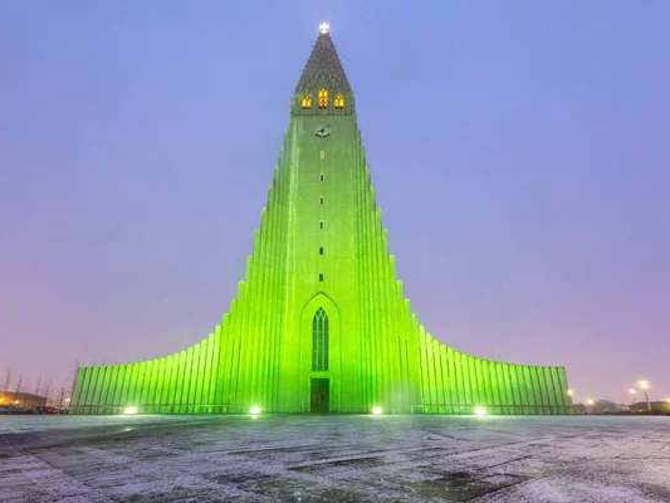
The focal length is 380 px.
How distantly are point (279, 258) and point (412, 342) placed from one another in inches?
504

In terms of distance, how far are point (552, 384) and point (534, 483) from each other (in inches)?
1261

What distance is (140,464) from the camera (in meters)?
5.21

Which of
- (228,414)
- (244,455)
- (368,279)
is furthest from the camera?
(368,279)

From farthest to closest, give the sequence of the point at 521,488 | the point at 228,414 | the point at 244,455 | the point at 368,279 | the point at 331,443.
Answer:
the point at 368,279
the point at 228,414
the point at 331,443
the point at 244,455
the point at 521,488

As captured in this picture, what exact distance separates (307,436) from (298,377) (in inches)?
839

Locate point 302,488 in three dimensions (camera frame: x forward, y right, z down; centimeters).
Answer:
(379, -33, 235)

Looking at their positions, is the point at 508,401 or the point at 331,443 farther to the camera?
the point at 508,401

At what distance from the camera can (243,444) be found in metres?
7.56

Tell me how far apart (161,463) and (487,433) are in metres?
8.17

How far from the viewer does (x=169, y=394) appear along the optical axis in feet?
96.8

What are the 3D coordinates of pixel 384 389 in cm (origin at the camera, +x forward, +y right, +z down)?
(2841, 360, 1018)

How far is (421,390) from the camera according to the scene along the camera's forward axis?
2949cm

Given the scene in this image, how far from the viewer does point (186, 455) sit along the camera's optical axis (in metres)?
6.00

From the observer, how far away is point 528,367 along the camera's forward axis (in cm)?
3158

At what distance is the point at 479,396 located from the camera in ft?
98.0

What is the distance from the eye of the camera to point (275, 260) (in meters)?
32.1

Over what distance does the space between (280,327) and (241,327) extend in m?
3.05

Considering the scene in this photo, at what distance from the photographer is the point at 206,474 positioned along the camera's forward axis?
4474 millimetres

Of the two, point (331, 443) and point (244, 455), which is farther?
point (331, 443)

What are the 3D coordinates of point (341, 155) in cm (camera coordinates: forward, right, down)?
(3622, 56, -911)

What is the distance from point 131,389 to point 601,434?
1234 inches

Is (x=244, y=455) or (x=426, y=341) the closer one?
(x=244, y=455)
